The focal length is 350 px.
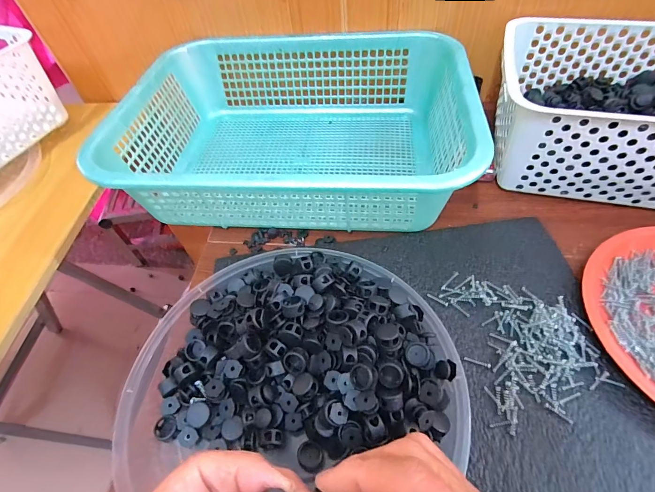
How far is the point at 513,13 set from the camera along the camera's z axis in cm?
43.4

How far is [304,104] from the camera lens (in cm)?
53.3

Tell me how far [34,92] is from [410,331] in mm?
576

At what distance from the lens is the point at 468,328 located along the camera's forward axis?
0.992 ft

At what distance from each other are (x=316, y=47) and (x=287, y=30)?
0.046 metres

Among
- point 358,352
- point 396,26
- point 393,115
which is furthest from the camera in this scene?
point 393,115

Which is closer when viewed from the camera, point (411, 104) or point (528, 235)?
point (528, 235)

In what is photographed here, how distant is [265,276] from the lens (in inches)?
12.44

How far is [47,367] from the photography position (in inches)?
36.71

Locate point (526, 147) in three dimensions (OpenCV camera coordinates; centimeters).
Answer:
(20.0, -9.9, 35.5)

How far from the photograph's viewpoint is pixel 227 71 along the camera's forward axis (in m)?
0.517

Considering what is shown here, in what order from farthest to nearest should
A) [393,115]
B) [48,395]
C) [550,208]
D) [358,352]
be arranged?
[48,395], [393,115], [550,208], [358,352]

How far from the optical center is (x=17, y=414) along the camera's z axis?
0.848 meters

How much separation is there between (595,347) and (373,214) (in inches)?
8.36

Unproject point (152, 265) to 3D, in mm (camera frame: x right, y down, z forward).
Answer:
(-543, 60, 1094)

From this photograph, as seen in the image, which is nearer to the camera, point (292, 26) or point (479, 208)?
point (479, 208)

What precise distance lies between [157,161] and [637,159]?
20.12 inches

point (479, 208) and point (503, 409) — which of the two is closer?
point (503, 409)

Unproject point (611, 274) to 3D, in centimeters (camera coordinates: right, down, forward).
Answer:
(25.5, 2.6, 31.7)

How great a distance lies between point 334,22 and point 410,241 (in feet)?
1.051

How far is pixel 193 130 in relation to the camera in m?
0.510

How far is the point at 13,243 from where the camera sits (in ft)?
1.358

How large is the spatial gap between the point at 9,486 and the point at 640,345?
4.188 feet
